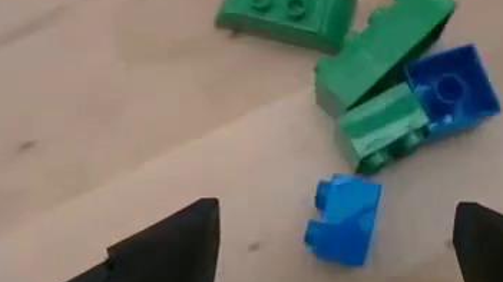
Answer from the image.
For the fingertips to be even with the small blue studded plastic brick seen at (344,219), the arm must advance 5 cm.
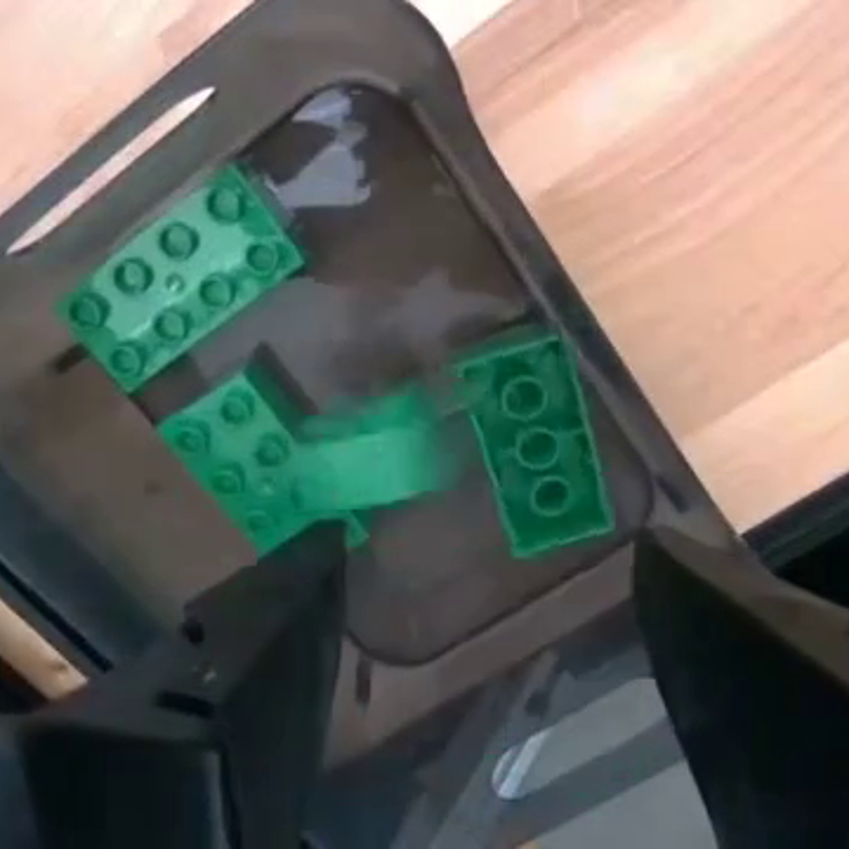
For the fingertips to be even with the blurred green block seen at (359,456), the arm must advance 10 cm.
